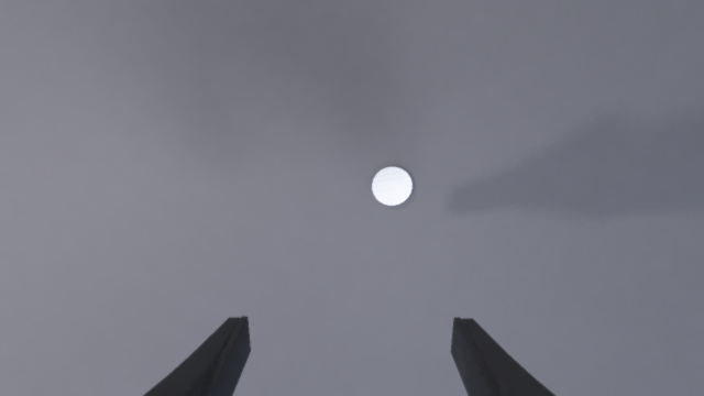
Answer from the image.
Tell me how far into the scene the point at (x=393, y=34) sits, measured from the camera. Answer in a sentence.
Looking through the camera, the point at (x=393, y=34) is about 155 mm away.
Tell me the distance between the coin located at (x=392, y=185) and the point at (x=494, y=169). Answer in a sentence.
As the crow flies, the coin located at (x=392, y=185) to the point at (x=494, y=169) is 53 mm.
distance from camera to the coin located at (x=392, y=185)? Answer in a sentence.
The camera is separated from the coin located at (x=392, y=185) by 175 mm.
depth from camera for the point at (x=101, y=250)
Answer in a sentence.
The distance between the lens and the point at (x=101, y=250) is 192 mm.
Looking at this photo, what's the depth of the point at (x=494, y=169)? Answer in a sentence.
The distance from the camera to the point at (x=494, y=169) is 174 mm.
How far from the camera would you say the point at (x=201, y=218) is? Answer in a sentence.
From the lens, the point at (x=201, y=218) is about 185 mm away.
